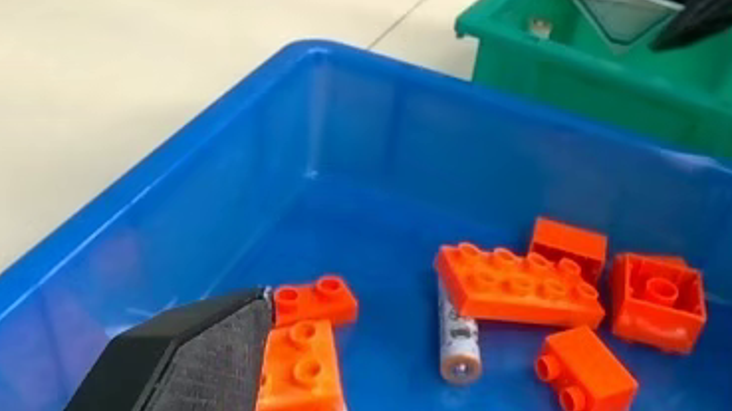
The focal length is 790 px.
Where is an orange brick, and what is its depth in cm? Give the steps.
Position in the image: (502, 286)
Endpoints: (440, 275), (598, 300)
Apparent size = √((598 − 440)² + (300 − 275)²) = 160 px
Real size ≈ 6.0 cm
Distance = focal length × real size ÷ apparent size = 790 × 6.0 ÷ 160 = 29.6 cm
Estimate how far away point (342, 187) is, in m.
0.34
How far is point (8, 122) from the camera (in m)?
0.34
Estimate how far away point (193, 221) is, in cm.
24.9
